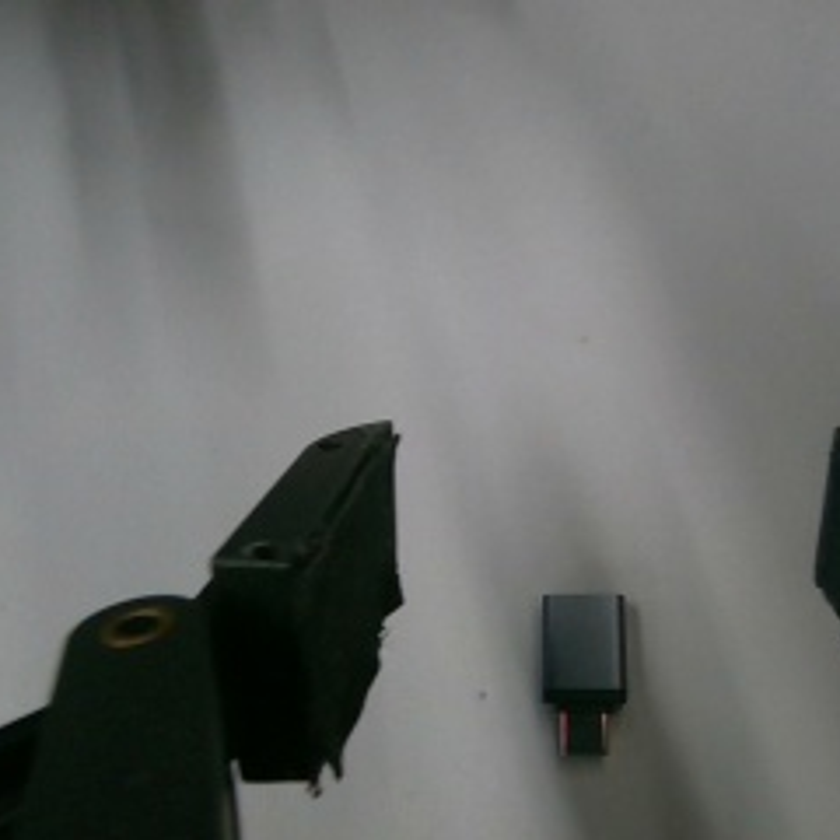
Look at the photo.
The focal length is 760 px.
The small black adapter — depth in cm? Estimated at 13.1 cm.
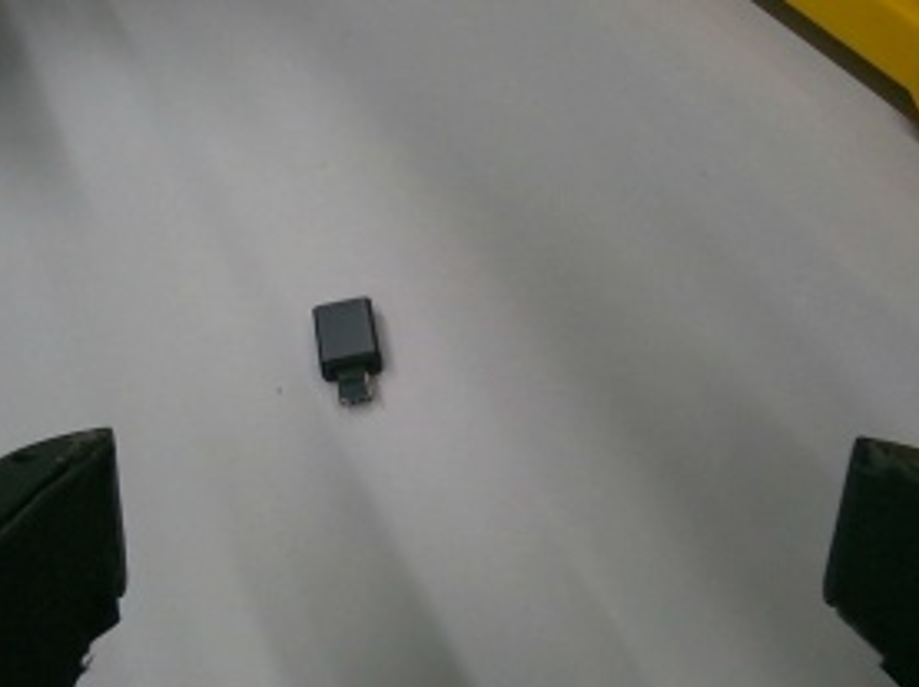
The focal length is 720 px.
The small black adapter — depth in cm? Estimated at 17.3 cm.
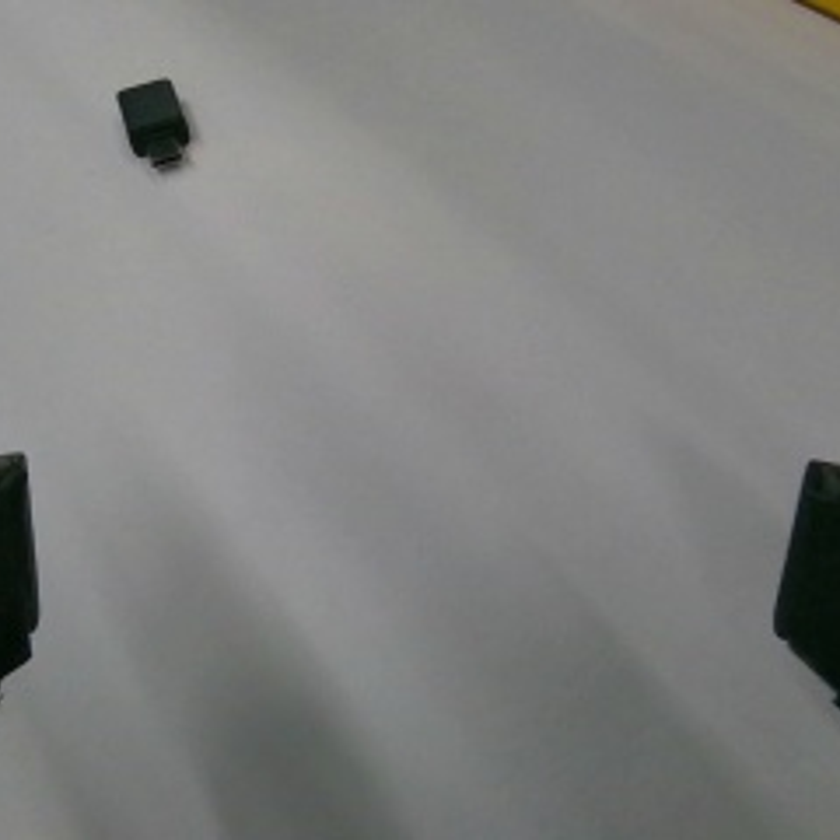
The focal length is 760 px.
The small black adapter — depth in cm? Estimated at 18.0 cm.
